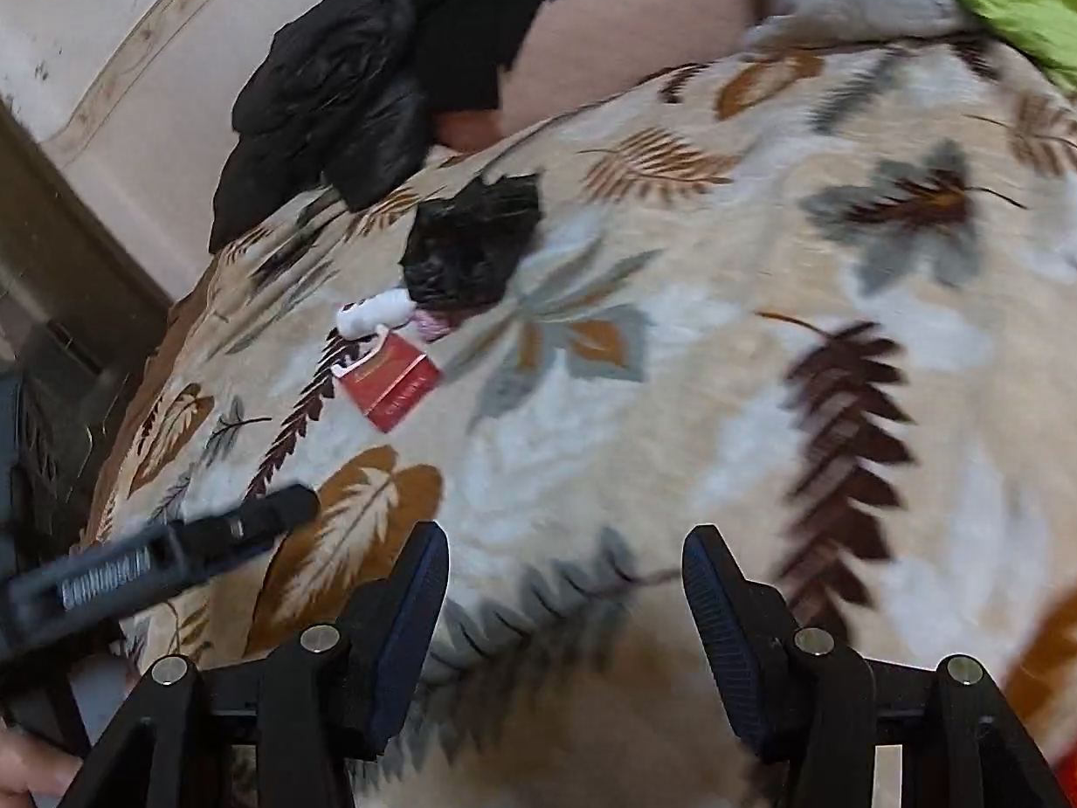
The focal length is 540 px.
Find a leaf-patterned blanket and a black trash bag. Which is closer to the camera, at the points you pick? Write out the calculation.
Leaf-patterned blanket: at (910, 318), depth ≈ 21.8 cm
Black trash bag: at (464, 251), depth ≈ 35.0 cm
Comparison: 21.8 < 35.0
Closer: leaf-patterned blanket
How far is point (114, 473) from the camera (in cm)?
53.8
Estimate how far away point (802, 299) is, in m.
0.258
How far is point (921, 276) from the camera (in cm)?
22.9
